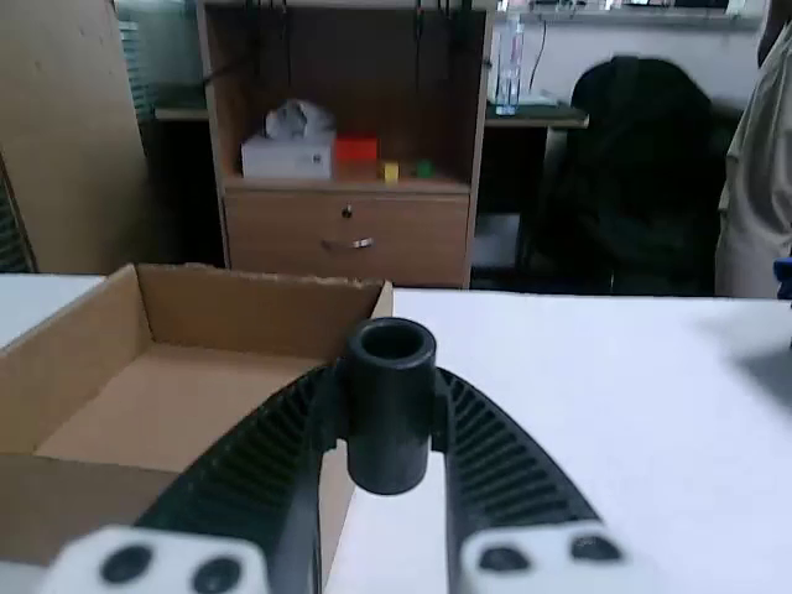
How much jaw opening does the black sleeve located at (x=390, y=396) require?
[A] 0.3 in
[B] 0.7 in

B

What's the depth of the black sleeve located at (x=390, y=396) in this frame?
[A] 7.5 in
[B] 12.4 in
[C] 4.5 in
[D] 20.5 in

C

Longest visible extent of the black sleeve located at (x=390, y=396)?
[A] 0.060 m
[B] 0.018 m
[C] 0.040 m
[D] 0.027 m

C

